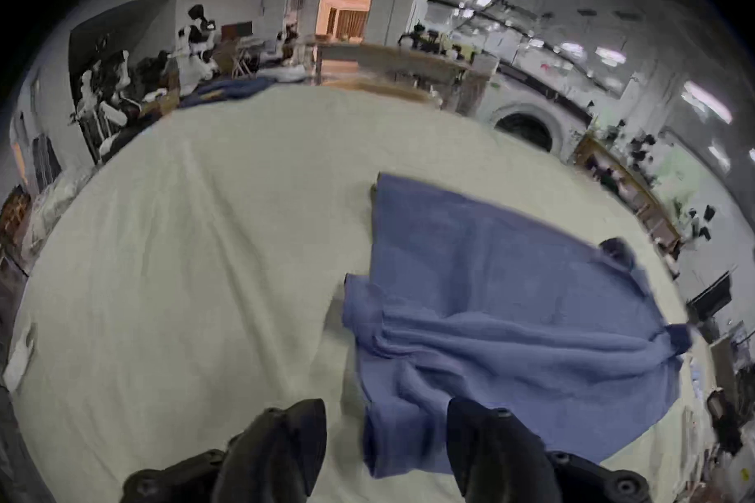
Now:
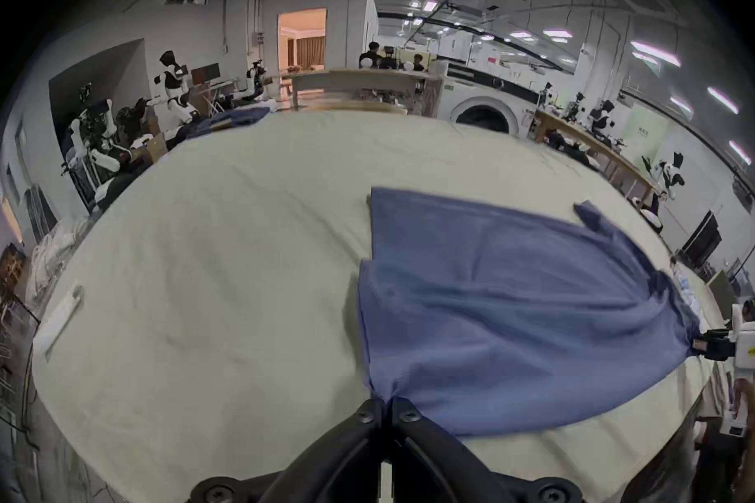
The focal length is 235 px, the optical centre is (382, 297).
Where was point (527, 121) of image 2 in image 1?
[573, 142]
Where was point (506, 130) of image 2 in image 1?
[548, 146]
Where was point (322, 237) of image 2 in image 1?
[247, 378]
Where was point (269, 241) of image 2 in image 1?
[180, 362]
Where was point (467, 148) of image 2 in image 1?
[510, 177]
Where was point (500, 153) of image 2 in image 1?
[548, 190]
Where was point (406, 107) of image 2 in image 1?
[442, 97]
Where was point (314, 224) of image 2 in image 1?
[240, 342]
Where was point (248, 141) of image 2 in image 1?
[224, 128]
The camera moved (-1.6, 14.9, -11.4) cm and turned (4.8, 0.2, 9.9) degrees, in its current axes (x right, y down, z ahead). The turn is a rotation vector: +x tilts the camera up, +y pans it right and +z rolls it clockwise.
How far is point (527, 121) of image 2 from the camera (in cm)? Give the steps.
In image 1: (573, 142)
Lens distortion: too large to triangulate
Depth ~ 96.3 cm
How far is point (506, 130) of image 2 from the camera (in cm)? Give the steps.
In image 1: (548, 146)
Lens distortion: too large to triangulate
Depth ~ 105.4 cm
